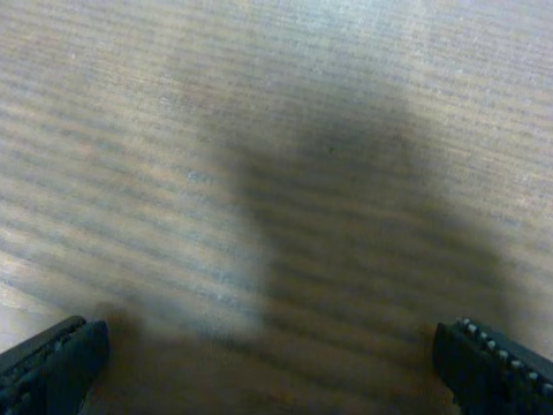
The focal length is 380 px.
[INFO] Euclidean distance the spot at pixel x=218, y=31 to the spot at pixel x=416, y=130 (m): 0.081
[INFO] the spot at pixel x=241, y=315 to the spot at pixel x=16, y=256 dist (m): 0.068
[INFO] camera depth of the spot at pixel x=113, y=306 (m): 0.104
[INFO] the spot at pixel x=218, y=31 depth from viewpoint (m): 0.139
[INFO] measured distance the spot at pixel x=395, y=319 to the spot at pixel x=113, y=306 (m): 0.079
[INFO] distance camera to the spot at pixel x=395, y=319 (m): 0.106
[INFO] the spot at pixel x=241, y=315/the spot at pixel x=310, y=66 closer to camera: spot at pixel x=241, y=315
